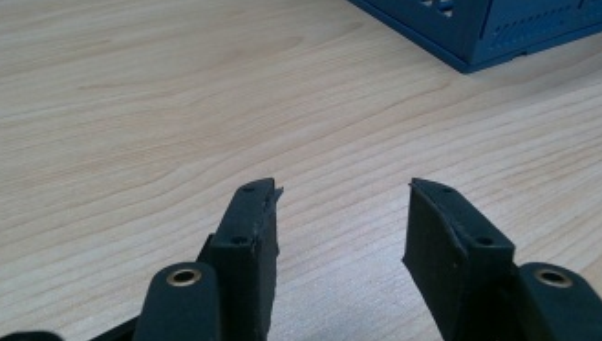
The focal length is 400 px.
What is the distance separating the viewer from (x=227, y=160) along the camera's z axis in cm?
18.2

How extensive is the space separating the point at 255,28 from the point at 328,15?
2.19 inches

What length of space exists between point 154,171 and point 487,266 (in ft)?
0.483

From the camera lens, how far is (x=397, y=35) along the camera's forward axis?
271 mm

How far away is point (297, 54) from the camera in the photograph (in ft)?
0.838

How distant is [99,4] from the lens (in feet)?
1.053

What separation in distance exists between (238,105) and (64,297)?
0.401 feet

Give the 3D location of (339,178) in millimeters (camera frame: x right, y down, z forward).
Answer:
(17, 4, 172)

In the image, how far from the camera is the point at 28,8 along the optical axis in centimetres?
32.0

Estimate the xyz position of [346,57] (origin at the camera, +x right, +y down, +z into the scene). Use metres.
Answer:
(0.029, -0.070, 0.250)

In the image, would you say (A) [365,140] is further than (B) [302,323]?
Yes

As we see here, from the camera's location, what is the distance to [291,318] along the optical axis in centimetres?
12.6

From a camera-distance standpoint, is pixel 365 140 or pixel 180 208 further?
pixel 365 140

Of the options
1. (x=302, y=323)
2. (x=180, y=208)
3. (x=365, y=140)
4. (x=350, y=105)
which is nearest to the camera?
(x=302, y=323)

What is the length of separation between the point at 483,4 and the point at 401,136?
8.6 cm

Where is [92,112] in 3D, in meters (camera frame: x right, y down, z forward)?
(-0.111, -0.030, 0.213)

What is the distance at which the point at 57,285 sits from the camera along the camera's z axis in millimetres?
137

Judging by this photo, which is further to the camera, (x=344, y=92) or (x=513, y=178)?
(x=344, y=92)

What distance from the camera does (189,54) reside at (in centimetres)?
25.8

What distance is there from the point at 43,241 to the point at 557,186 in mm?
209

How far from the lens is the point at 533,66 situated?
0.239 metres

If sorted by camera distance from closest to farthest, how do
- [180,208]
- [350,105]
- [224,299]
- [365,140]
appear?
[224,299]
[180,208]
[365,140]
[350,105]

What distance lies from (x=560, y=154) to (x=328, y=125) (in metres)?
0.108
